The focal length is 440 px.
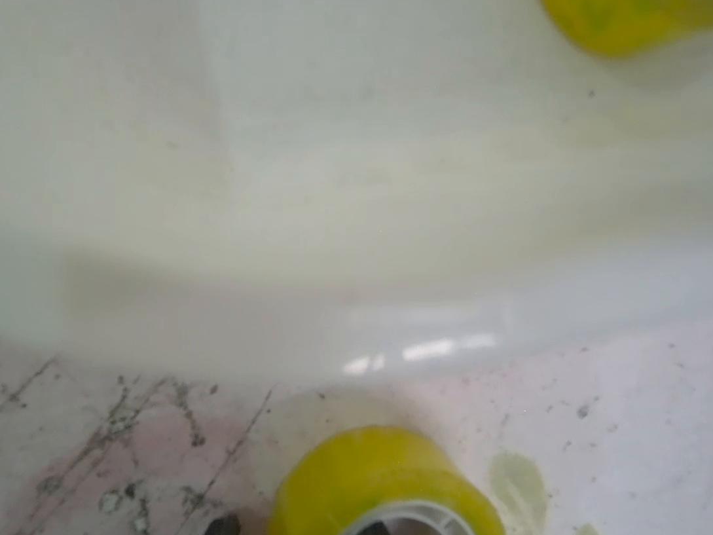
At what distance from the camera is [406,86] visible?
89 millimetres

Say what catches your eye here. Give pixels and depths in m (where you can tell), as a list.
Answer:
- tape ring (355, 475)
- storage box (288, 183): 0.083 m

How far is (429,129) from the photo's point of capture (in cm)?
9.1

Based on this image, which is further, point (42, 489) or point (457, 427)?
point (457, 427)

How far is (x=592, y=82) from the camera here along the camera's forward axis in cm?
10.2

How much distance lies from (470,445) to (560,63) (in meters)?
0.080

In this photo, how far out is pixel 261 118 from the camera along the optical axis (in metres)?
0.081

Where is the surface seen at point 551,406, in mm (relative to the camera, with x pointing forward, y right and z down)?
(113, 46, 32)

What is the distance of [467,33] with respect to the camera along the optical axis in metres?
0.092

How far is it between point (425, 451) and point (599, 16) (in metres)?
0.086

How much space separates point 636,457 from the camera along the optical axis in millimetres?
123

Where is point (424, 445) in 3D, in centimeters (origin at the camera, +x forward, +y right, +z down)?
(10.0, 1.5, 3.8)

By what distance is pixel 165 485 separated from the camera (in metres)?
0.086

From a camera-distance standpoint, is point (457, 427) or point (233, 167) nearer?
point (233, 167)

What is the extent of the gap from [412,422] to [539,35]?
0.263 ft

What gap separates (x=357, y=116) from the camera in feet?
0.285

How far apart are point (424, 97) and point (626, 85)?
4.6 cm
